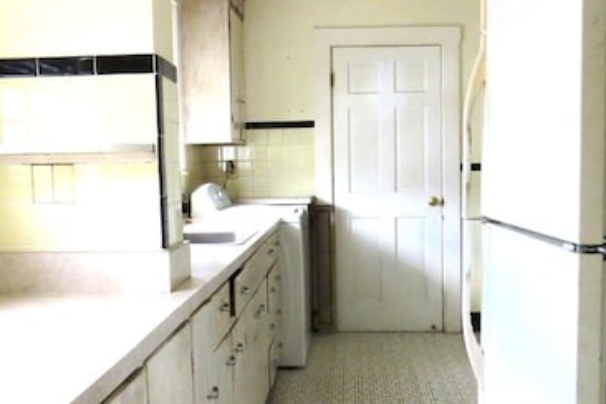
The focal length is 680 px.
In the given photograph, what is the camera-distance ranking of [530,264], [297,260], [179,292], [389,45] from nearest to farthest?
[530,264]
[179,292]
[297,260]
[389,45]

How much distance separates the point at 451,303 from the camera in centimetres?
463

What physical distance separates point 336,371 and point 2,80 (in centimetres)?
259

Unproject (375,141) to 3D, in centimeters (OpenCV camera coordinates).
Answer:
(49, -41, 464)

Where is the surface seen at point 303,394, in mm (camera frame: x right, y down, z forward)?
(4, 990, 3434)

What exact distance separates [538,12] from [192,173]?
3.35 metres

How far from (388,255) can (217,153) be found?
138cm

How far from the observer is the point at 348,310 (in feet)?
15.4

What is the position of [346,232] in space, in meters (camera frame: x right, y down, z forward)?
(0.30, 0.21, 4.66)

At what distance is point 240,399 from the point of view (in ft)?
7.70

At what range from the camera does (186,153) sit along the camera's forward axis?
14.0 ft

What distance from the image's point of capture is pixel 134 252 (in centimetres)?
182

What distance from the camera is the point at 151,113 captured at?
5.95 ft

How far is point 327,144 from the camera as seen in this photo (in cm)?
464

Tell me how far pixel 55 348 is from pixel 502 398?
39.4 inches

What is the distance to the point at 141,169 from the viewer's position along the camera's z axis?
1.85 metres

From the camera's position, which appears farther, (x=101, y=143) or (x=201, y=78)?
(x=201, y=78)

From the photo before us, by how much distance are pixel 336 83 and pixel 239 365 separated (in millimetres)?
2714

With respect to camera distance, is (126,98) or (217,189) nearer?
(126,98)

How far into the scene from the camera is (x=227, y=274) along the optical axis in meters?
2.13

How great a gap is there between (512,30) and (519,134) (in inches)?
9.0

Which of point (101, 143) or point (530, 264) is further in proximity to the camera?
point (101, 143)

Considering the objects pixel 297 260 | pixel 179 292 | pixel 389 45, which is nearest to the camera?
pixel 179 292
